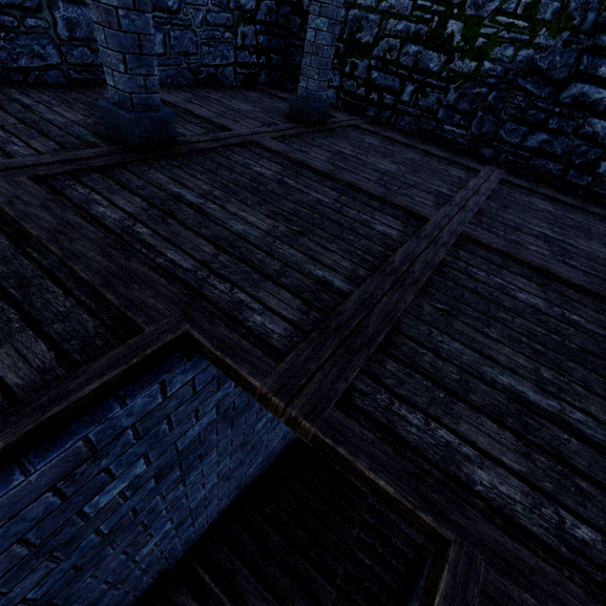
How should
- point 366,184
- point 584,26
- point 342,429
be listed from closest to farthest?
point 342,429
point 366,184
point 584,26

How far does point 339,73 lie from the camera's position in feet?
23.6

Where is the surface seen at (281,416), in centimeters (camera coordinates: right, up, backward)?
(-11, -56, -150)

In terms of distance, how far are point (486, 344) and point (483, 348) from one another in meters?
0.07

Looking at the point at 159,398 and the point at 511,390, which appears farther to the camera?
the point at 511,390

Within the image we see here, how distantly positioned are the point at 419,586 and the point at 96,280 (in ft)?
30.6

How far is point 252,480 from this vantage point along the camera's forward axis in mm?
5287

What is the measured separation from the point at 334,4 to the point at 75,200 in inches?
186

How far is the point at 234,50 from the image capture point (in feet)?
21.6

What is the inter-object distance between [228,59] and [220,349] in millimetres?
7521

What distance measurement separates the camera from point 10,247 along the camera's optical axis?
1898 mm

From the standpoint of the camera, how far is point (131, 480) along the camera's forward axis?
6.06 feet

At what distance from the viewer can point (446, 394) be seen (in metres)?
1.69

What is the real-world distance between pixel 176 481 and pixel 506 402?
2.44 meters

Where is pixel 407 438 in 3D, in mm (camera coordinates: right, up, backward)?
(502, -647, -1457)

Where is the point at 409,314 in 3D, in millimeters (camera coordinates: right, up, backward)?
(751, -81, -2143)

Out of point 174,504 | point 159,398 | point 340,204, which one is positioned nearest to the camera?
point 159,398

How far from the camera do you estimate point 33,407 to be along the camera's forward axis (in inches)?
48.1

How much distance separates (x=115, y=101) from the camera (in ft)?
10.2

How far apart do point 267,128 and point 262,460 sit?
17.6ft

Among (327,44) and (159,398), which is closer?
(159,398)

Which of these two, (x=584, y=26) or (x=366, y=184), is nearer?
(x=366, y=184)

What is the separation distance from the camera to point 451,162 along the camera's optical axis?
219 inches
